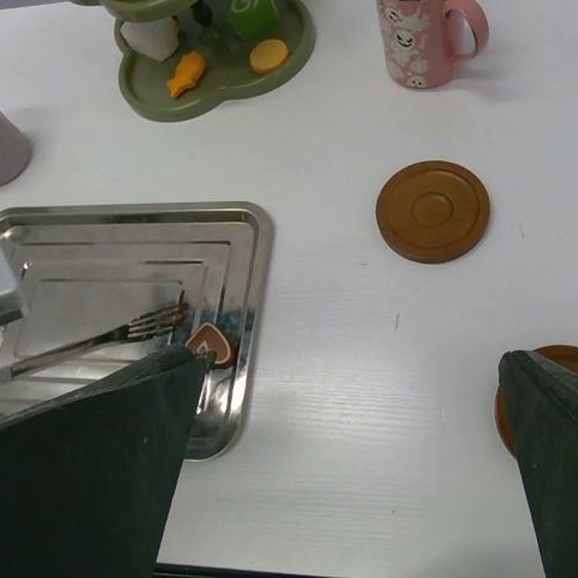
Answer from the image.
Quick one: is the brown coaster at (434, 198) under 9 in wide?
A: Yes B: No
A: Yes
